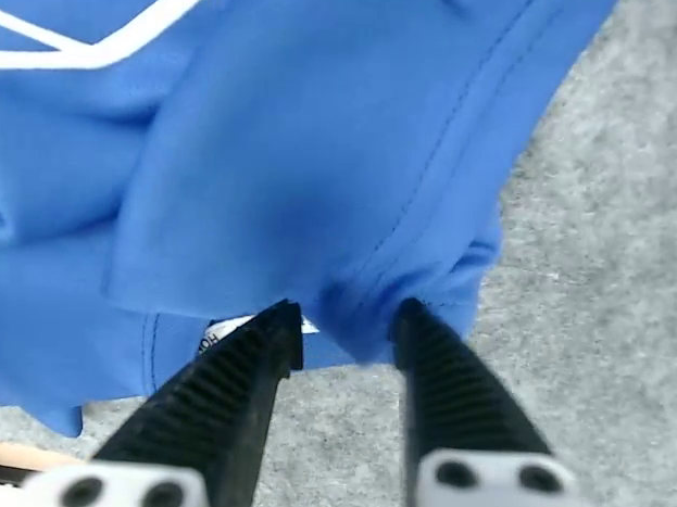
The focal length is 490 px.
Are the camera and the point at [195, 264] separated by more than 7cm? Yes
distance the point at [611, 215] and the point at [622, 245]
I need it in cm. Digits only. 1
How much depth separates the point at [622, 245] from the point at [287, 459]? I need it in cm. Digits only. 7
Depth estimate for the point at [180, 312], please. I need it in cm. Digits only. 15
